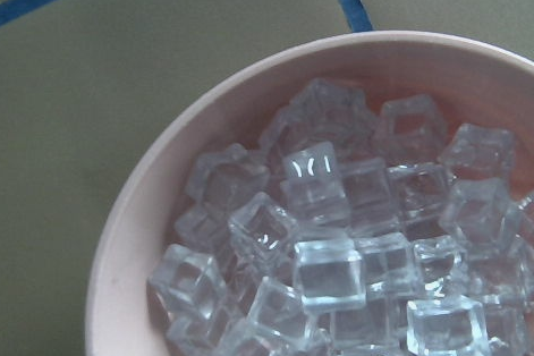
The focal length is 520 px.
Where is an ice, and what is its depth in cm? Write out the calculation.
Location: (448, 333)
Edges: (407, 336), (484, 325)
Apparent size = √((484 - 407)² + (336 - 325)²) = 78 px
True size ≈ 2.9 cm
Depth = focal length · true size / apparent size = 520 · 2.9 / 78 = 19.3 cm
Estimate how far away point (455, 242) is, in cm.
20.6
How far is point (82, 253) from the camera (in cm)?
27.5
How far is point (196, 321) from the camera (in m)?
0.219
